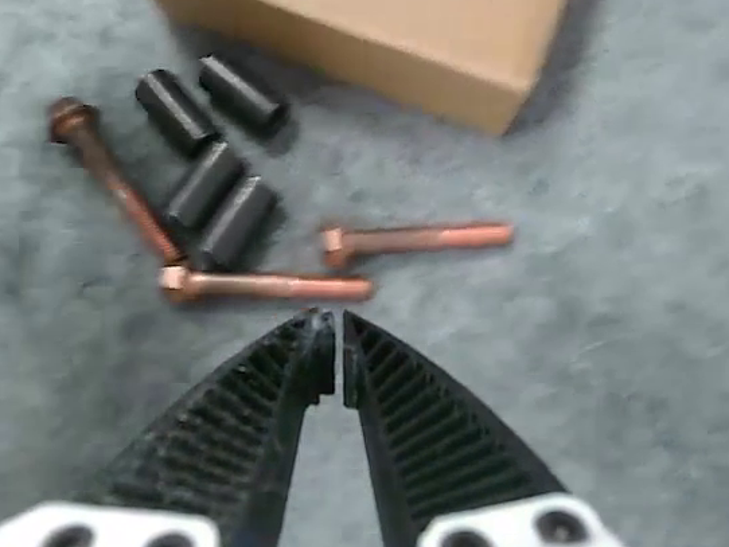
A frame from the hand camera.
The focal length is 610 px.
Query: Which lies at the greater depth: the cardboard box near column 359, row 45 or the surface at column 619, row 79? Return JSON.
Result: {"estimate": "surface at column 619, row 79"}
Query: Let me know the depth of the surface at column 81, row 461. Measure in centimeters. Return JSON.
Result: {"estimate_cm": 22.5}
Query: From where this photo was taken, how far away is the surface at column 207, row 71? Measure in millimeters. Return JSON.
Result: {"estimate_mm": 232}
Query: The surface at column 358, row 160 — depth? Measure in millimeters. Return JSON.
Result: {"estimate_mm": 240}
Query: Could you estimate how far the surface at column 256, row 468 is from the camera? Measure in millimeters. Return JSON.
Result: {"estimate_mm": 89}
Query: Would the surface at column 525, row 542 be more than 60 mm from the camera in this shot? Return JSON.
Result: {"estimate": true}
